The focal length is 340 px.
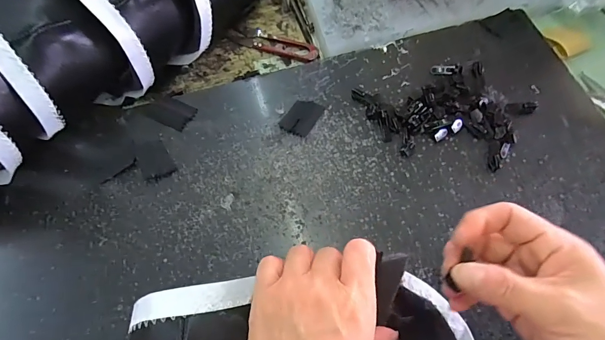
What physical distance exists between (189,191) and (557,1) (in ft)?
1.41

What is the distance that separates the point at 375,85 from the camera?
1.093 feet

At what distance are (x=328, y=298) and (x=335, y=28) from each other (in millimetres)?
281

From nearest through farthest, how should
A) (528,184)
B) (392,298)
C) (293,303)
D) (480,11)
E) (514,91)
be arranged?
(293,303), (392,298), (528,184), (514,91), (480,11)

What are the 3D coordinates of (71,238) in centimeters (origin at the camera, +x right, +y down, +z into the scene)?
(-19.4, 5.8, 28.8)

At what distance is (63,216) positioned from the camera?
0.29 metres

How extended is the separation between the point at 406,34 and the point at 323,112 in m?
0.13

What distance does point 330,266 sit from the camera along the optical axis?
207 mm

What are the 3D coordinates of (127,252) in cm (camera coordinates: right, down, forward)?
(-14.2, 6.7, 27.9)

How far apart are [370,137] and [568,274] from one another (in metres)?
0.17

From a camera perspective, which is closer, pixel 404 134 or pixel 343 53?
pixel 404 134

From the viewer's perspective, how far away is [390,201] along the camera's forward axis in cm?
28.5

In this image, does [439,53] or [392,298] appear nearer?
[392,298]

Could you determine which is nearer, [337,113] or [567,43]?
[337,113]

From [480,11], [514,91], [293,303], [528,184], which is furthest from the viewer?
[480,11]

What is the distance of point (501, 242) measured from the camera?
0.21 meters

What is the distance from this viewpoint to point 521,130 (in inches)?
11.95

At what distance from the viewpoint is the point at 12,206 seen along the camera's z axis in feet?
0.99

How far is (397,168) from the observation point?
11.69 inches

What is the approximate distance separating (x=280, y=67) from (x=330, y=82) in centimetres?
7.5

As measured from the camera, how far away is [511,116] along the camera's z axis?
306 millimetres

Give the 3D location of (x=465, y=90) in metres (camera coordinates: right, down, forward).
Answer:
(0.151, -0.074, 0.318)
